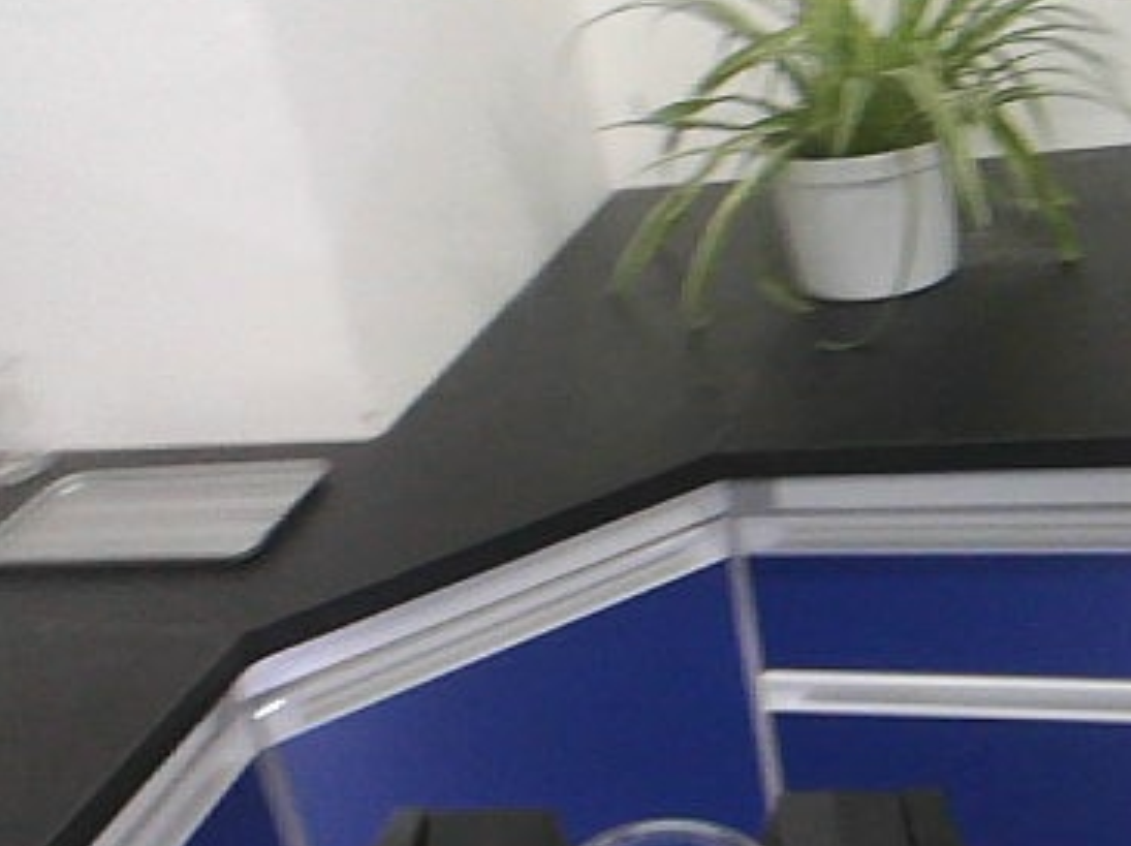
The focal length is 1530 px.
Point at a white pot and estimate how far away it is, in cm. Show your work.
Position in the image: (866, 224)
Edges: (859, 155), (876, 300)
Span in pixels = sqrt((876 - 859)^2 + (300 - 155)^2) = 146 px
Physical span ≈ 12.8 cm
Depth = focal length * physical span / span in pixels = 1530 * 12.8 / 146 = 134.1 cm
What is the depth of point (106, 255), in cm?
119.2
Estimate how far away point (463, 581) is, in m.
1.04
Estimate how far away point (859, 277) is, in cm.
129.9
